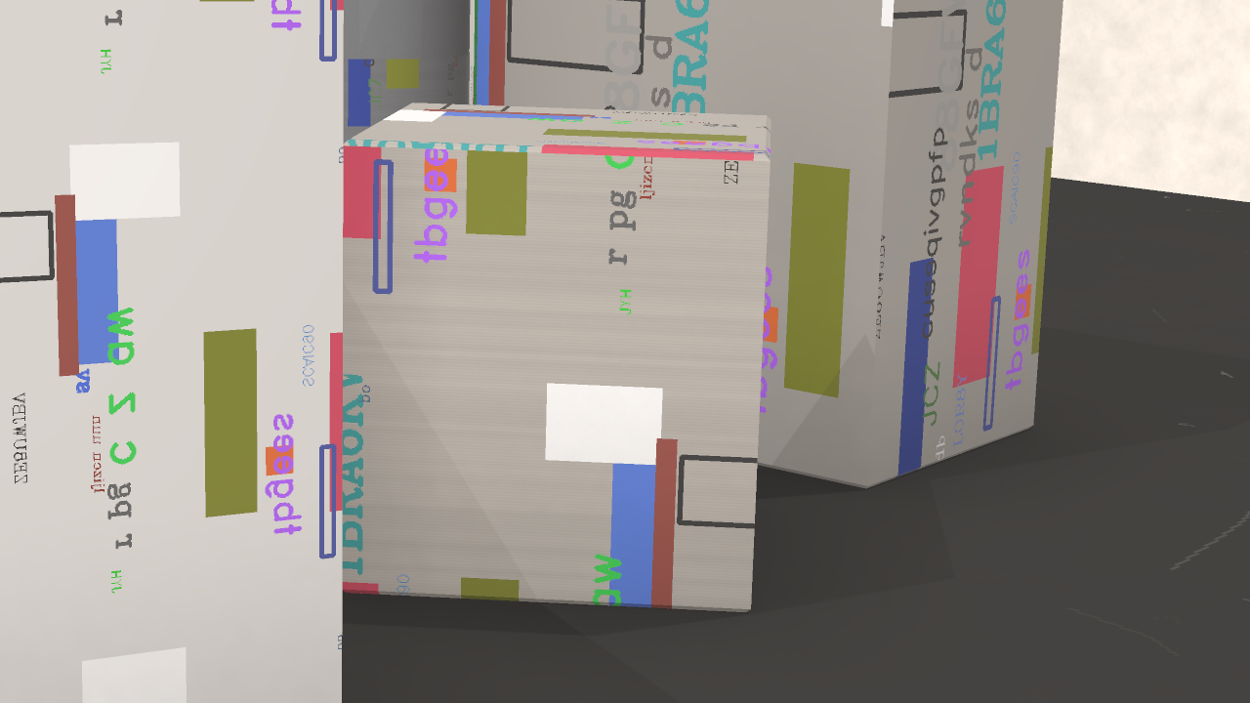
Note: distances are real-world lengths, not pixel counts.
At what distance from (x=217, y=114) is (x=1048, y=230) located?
21.13 inches

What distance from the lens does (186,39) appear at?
0.798 feet

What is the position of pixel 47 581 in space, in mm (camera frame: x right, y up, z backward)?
(-66, -26, -248)

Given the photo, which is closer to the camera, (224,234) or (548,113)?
(224,234)

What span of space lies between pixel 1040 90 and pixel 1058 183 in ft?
1.445

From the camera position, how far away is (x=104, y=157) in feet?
0.793

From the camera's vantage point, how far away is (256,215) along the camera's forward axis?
0.824ft

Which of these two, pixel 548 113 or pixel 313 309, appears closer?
pixel 313 309

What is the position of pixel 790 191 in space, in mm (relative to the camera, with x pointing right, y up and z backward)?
(32, 30, -414)

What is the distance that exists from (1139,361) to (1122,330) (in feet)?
0.131

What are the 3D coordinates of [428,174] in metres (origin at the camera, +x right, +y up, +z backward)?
(-0.030, 0.027, -0.330)

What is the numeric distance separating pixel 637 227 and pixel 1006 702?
0.089 meters

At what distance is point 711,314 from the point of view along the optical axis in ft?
1.086

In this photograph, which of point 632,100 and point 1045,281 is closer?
point 632,100

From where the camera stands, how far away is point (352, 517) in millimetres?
342

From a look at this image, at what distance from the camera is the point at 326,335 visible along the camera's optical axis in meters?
0.258

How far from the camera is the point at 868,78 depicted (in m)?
0.400

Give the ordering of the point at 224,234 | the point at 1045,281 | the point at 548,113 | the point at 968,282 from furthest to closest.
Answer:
the point at 1045,281 → the point at 968,282 → the point at 548,113 → the point at 224,234

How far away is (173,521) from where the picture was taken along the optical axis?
254 millimetres

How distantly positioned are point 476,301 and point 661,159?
3.6 cm

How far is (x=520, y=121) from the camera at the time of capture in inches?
14.30

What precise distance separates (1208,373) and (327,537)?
12.51 inches

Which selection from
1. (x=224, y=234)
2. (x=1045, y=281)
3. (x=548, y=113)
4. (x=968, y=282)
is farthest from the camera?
(x=1045, y=281)
